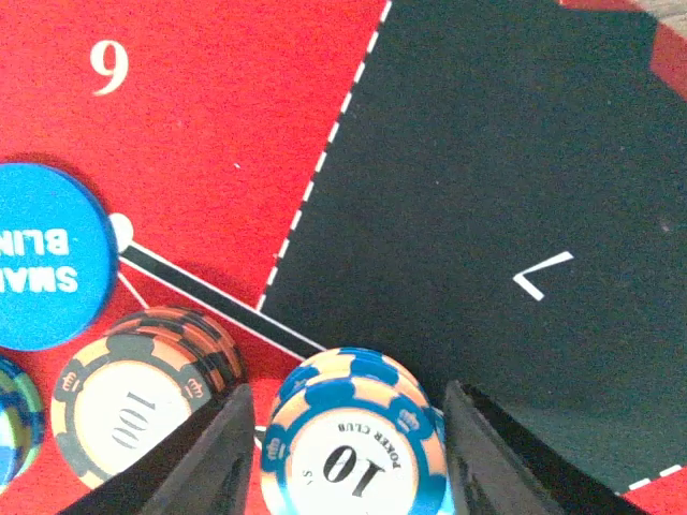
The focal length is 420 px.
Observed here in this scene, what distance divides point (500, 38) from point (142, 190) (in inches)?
3.70

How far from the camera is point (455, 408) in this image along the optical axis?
0.282ft

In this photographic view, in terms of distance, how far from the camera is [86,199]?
10.4 centimetres

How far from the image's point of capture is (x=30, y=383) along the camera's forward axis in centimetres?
11.2

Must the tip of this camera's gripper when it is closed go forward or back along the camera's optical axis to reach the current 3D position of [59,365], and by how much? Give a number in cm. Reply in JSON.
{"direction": "forward", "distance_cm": 1.7}

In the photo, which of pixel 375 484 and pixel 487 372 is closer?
pixel 375 484

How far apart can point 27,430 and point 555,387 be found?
136 mm

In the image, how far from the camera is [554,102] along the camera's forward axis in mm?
95

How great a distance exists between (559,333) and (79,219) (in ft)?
0.398

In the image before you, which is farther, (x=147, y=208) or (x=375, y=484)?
(x=147, y=208)

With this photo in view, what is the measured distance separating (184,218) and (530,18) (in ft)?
0.311

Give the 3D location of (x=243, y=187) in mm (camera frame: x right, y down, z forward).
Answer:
(-24, -17, 103)

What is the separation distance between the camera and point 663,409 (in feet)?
0.324

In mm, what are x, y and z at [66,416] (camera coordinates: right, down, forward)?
(-63, 37, 95)

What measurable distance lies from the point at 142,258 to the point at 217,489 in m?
0.061

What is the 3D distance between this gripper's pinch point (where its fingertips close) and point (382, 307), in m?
0.025

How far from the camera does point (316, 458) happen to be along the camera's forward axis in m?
0.083

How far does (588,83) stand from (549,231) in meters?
0.034

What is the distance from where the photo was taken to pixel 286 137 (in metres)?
0.101

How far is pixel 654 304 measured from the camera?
0.097m

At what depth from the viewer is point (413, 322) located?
10.3 centimetres

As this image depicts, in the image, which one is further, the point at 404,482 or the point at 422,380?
the point at 422,380

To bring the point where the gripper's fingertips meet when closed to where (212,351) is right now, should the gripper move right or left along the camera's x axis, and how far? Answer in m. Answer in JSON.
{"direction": "left", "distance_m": 0.032}

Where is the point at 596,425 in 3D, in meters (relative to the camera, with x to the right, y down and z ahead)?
(0.062, 0.041, 0.101)

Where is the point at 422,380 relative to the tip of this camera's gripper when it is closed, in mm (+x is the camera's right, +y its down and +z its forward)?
(18, -4, 9)
